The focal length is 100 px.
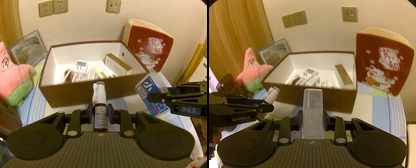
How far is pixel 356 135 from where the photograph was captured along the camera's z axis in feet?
0.218

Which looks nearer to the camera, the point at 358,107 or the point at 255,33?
the point at 358,107

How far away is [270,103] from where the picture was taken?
0.206m

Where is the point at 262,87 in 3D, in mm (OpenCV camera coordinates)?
(-279, -11, 487)

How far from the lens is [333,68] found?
18.89 inches

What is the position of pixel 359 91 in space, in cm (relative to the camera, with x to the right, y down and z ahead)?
(19.7, 0.7, 37.1)

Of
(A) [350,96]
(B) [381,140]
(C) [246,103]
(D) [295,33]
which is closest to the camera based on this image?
(B) [381,140]

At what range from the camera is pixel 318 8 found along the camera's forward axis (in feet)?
1.323

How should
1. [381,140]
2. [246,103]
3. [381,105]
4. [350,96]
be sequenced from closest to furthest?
[381,140], [246,103], [350,96], [381,105]

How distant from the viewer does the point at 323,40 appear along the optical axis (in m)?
0.545

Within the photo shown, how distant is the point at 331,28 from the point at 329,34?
4.0 cm

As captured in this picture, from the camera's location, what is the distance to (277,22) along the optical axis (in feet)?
1.722

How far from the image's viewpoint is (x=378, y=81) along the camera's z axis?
0.329 m

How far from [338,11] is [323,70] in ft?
1.151

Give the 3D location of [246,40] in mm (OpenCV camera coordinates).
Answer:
(-394, -296, 424)

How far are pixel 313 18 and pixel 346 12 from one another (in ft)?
0.630

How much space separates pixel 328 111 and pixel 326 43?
1.396 ft

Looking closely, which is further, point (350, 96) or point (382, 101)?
point (382, 101)

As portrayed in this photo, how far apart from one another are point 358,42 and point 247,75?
1.695 ft

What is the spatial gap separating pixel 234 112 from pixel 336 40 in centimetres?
58.3

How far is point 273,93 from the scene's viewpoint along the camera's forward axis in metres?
0.216

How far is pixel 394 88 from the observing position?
0.287 meters
